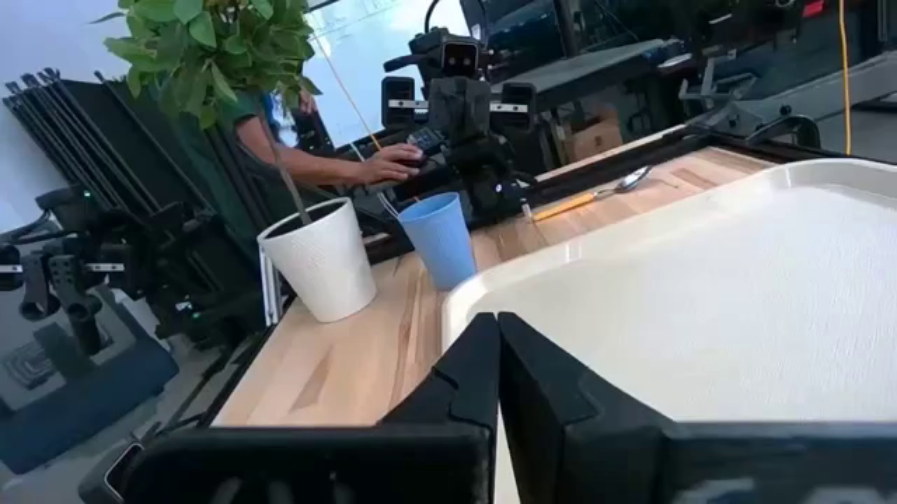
The TCP must translate sideways to align with the cup, by 2.8 cm to the left.
In the gripper's forward direction, the gap from the tips to the tray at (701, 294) measures 26.1 cm.
Measured left/right from the fingertips, the tray sits 20.4 cm to the right.
The forward offset of the cup from the gripper's fingertips along the gripper's axis is 42.5 cm.
